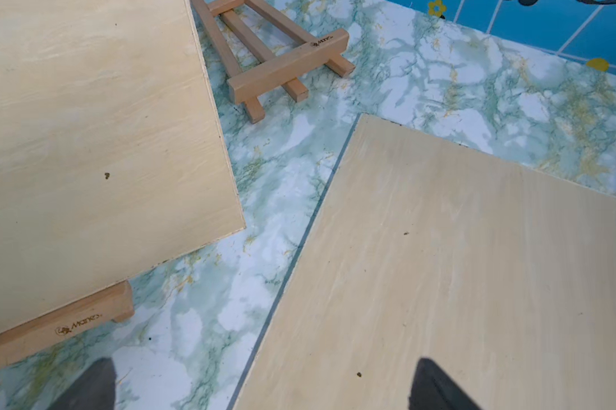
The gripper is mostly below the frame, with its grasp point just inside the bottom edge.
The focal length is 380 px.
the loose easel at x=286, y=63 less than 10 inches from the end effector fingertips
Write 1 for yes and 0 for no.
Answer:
0
